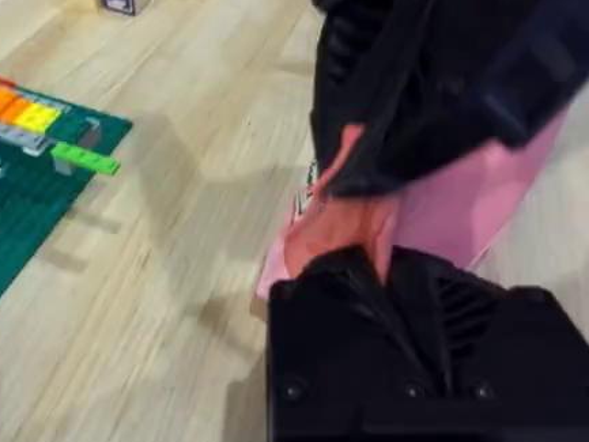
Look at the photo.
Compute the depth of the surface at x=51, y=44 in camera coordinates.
36.6 cm.
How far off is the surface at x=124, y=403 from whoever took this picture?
21.5 cm.
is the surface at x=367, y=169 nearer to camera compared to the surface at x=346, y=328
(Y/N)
N.
